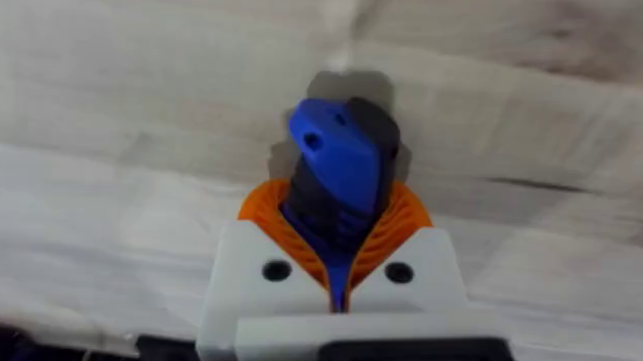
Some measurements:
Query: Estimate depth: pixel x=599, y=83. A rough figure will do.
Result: Somewhere near 15 centimetres.
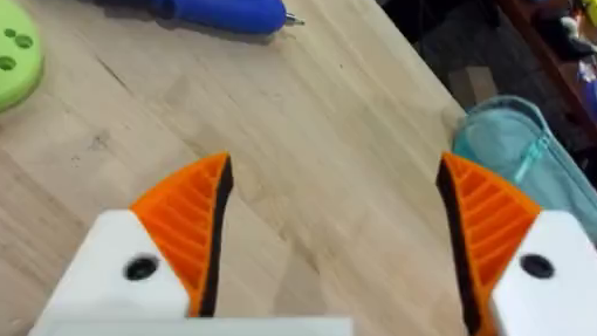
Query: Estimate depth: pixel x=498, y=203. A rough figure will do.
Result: Somewhere near 14 centimetres.
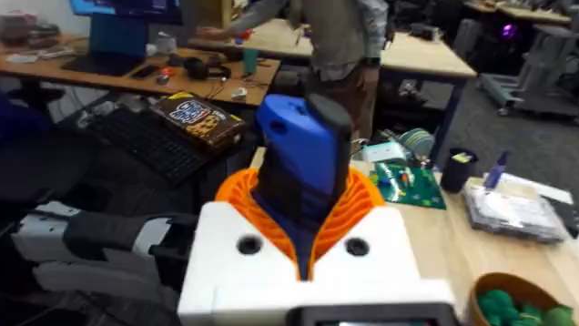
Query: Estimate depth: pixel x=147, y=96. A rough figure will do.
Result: Somewhere near 146 centimetres.
